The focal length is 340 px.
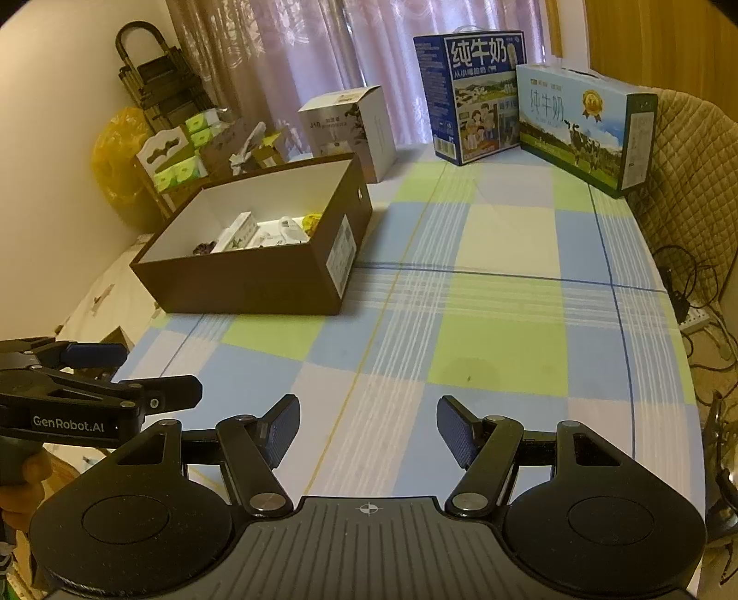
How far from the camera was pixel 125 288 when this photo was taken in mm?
1148

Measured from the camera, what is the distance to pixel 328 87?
4.342 ft

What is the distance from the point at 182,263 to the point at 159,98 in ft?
4.843

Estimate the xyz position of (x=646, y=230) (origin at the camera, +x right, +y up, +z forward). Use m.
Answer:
(0.642, 0.193, 0.570)

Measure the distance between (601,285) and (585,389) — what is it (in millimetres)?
157

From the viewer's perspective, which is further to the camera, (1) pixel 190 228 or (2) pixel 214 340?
(1) pixel 190 228

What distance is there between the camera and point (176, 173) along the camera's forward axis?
1041mm

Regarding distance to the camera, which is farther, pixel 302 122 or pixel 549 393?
pixel 302 122

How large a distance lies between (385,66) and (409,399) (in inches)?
56.98

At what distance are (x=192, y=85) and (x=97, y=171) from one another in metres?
0.689

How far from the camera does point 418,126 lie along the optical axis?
1.381 m

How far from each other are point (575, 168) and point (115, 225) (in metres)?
1.818

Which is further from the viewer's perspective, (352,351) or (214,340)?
(214,340)

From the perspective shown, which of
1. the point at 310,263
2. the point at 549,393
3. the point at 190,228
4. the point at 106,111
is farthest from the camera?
the point at 106,111

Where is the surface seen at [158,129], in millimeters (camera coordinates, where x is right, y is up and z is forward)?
(-959, 859, 1202)

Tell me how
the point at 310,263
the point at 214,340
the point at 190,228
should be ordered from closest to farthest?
the point at 310,263, the point at 214,340, the point at 190,228

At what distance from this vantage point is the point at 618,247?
38.5 centimetres

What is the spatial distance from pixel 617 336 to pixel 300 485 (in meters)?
0.366

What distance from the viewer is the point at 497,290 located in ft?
1.287

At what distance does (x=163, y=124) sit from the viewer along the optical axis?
1.222 meters

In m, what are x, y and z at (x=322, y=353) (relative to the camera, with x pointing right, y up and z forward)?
(-0.050, -0.044, 0.388)

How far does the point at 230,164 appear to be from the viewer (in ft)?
3.799

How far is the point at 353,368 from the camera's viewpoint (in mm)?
365
